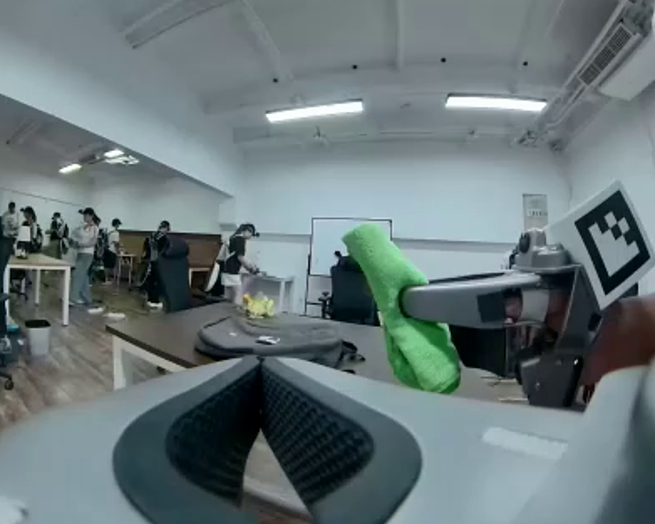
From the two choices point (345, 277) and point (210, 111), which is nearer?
point (345, 277)

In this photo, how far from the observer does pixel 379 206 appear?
3.868m

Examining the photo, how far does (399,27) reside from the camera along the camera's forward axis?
191.0 centimetres

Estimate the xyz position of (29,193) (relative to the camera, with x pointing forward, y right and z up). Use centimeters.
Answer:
(267.8, -579.4, 126.4)

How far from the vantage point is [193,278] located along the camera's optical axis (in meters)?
4.189

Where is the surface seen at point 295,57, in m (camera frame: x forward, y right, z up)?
(2.411, -0.244, 2.372)

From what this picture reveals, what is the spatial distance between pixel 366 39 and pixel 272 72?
4.052ft

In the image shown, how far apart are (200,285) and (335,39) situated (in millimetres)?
4237

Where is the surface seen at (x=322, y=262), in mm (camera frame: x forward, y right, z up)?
(3808, -69, -1)

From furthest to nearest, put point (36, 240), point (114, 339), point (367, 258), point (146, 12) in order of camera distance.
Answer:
1. point (36, 240)
2. point (146, 12)
3. point (114, 339)
4. point (367, 258)

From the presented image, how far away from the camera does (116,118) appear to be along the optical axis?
1735 mm

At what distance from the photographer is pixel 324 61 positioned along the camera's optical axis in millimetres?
2499

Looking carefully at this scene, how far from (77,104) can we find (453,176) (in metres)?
4.755

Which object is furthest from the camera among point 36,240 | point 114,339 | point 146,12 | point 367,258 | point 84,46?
point 36,240

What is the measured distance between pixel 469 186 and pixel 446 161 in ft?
1.668

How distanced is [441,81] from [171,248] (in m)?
3.401

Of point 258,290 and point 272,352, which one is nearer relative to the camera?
point 272,352

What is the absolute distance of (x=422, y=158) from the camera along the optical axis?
3.757 metres

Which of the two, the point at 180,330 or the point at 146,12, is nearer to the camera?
the point at 180,330

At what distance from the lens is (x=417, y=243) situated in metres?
3.840

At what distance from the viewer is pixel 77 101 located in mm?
1275

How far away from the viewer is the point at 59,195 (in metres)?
3.366

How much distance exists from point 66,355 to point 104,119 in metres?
2.315
